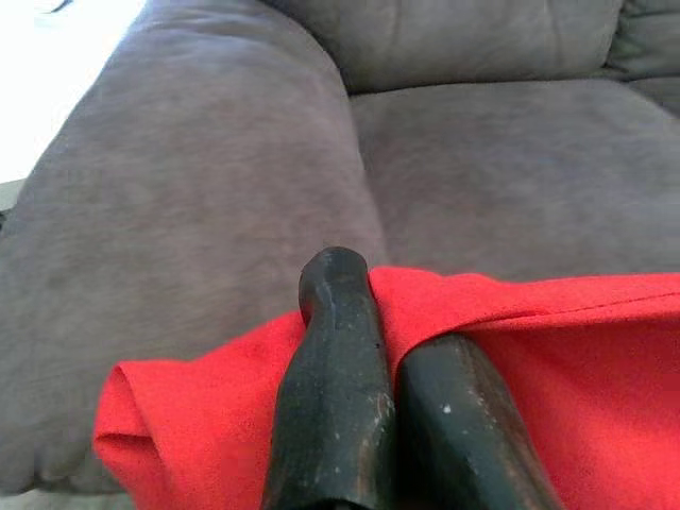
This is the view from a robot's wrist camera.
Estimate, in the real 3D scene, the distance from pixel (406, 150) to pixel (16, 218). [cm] ~39.2 centimeters
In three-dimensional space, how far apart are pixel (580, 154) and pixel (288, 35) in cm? ~36.2 centimeters
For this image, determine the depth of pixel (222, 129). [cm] ~31.9 centimeters
